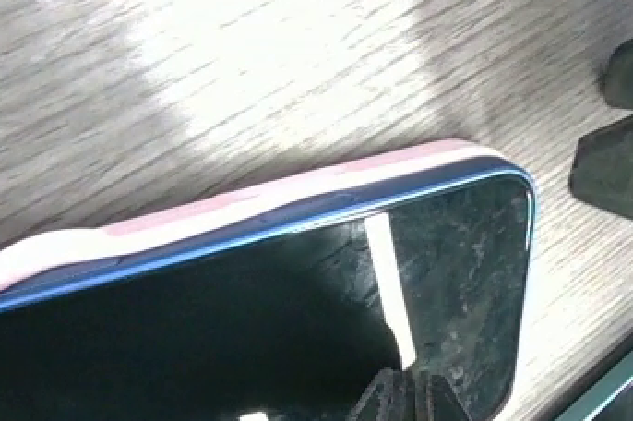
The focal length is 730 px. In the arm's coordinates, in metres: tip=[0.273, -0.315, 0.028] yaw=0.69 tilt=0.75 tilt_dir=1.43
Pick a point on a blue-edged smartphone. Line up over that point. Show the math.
Blue-edged smartphone: pixel (174, 372)
Where the gripper would land: (364, 349)
Error right in the picture ≈ -0.045 m
Error up in the picture ≈ 0.015 m (as if seen from straight overhead; perspective puts the point's pixel below the landing spot)
Picture right, in the arm's axes = (cos(yaw), sin(yaw)) = (cos(0.69), sin(0.69)) = (0.771, 0.637)
Picture up, in the arm's axes = (-sin(yaw), cos(yaw)) = (-0.637, 0.771)
Move = error right · picture right + error up · picture up = -0.045 · (0.771, 0.637) + 0.015 · (-0.637, 0.771) = (-0.044, -0.017) m
Target = tip + move = (0.273, -0.315) + (-0.044, -0.017) = (0.229, -0.332) m
Length of the move = √((-0.044)² + (-0.017)²) = 0.047 m
Lined up before the move (within 0.02 m)? 0.047 ≥ 0.02, so no
